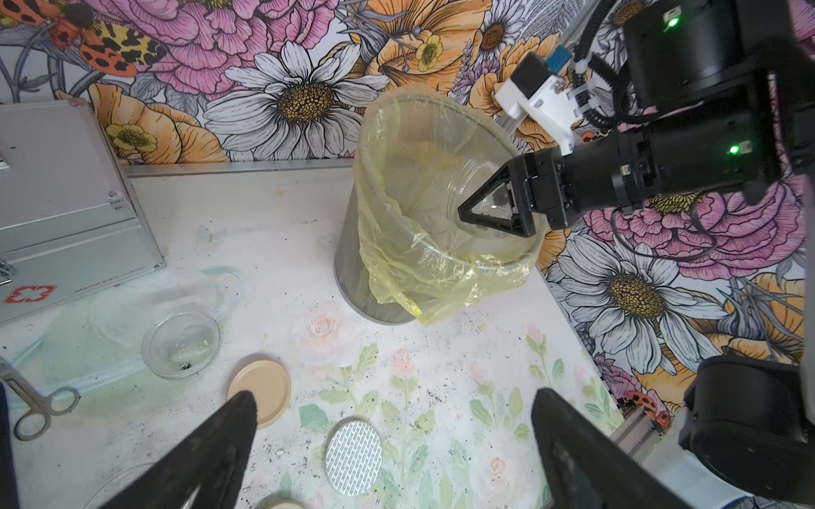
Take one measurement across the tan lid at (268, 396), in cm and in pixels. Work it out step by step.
Physical span ≈ 8.1 cm
Edge pixels: (240, 369), (284, 411)
Span in the image = √((284 − 240)² + (411 − 369)²) = 61 px
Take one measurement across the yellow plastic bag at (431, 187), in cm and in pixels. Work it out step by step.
Physical span ≈ 28.0 cm
Edge pixels: (393, 90), (476, 302)
Span in the image = √((476 − 393)² + (302 − 90)²) = 228 px
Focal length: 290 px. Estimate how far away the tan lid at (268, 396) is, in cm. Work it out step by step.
Distance = focal length × physical span ÷ span in the image = 290 × 8.1 ÷ 61 = 38.5 cm
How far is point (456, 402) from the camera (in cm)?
49.9
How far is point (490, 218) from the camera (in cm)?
30.6
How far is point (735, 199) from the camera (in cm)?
49.4
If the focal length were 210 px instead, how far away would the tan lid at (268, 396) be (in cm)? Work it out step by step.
Distance = focal length × physical span ÷ span in the image = 210 × 8.1 ÷ 61 = 27.9 cm
